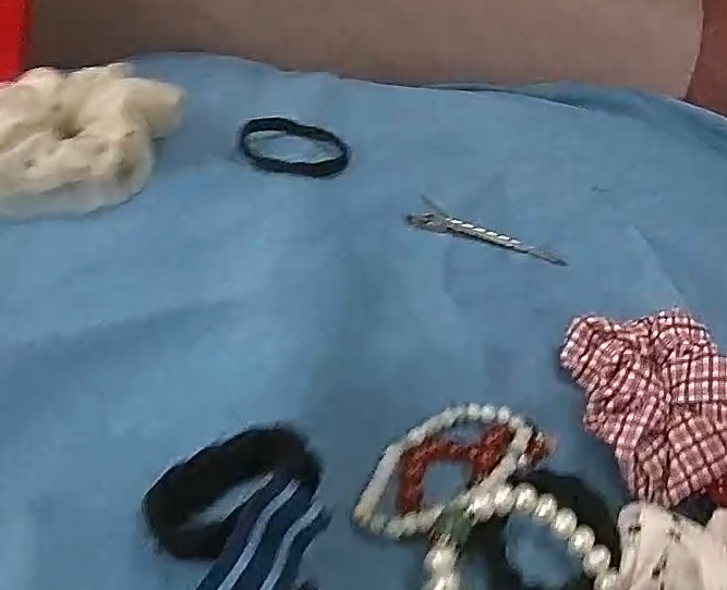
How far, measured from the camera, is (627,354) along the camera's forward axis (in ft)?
0.837

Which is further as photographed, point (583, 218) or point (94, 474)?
point (583, 218)

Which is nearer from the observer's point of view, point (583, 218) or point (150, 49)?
point (583, 218)

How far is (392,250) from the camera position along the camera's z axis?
0.990ft

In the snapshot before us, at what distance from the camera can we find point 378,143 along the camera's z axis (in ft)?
1.252

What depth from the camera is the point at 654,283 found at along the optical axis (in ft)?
1.124

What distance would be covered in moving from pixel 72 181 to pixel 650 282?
0.291 m

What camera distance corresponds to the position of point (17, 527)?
16.9cm

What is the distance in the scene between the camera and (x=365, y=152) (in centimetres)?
36.6

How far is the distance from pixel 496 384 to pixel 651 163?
0.297 metres

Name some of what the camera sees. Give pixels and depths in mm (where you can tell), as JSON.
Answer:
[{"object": "cream scrunchie", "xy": [53, 137], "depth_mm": 279}, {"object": "black band", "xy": [292, 149]}, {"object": "red bead bracelet", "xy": [446, 464]}, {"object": "metal hair clip", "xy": [467, 230], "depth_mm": 331}]

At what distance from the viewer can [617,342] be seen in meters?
0.263

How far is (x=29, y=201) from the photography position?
269mm

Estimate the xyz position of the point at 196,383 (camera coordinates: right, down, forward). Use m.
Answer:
(-0.055, 0.029, 0.216)

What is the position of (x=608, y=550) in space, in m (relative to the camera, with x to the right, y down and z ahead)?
(0.087, 0.082, 0.207)

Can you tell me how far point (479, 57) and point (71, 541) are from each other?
0.461 m

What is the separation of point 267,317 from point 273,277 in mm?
25

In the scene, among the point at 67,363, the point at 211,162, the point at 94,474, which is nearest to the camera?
the point at 94,474
